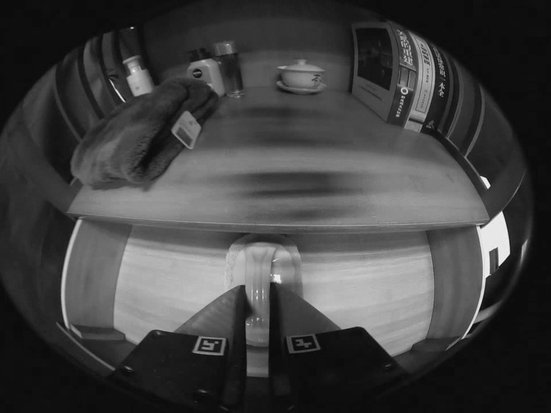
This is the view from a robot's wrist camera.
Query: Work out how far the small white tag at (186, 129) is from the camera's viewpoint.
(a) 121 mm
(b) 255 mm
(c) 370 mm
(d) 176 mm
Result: d
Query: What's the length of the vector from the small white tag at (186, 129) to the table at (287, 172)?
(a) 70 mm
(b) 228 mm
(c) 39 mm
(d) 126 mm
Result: d
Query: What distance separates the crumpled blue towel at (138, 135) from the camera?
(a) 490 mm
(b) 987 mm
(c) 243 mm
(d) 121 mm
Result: d
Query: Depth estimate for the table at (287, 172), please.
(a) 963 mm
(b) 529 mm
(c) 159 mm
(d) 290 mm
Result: c
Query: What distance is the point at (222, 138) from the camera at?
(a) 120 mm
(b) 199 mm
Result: b
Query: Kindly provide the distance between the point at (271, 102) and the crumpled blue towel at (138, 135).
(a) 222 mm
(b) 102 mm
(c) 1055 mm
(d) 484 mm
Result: a
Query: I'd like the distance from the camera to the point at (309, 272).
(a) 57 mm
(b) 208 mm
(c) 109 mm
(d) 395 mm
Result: b
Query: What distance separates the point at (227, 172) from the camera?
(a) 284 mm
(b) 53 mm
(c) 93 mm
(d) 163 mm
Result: d
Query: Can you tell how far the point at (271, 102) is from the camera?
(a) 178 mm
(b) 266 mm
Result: b
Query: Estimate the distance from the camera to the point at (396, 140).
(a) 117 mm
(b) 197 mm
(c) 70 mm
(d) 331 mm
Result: b
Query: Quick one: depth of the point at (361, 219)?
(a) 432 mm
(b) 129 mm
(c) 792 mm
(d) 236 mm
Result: b
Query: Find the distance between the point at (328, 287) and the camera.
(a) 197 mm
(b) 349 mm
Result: a
